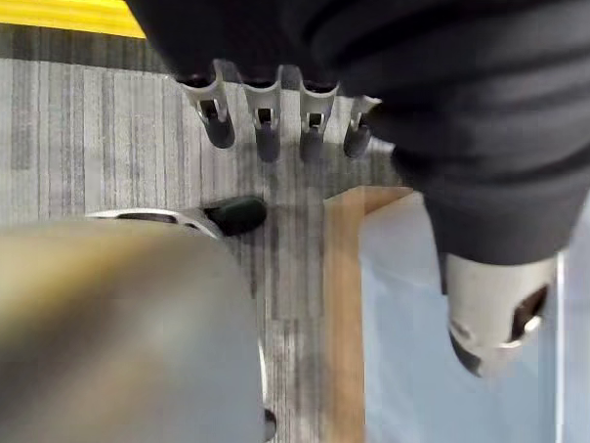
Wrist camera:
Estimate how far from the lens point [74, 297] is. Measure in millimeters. about 102 mm
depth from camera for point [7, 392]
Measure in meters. about 0.078 m
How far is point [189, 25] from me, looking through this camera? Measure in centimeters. about 7.7 cm
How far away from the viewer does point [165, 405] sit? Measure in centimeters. about 10.4 cm
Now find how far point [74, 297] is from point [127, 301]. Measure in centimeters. about 1.6 cm
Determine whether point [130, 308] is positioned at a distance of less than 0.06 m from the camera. no
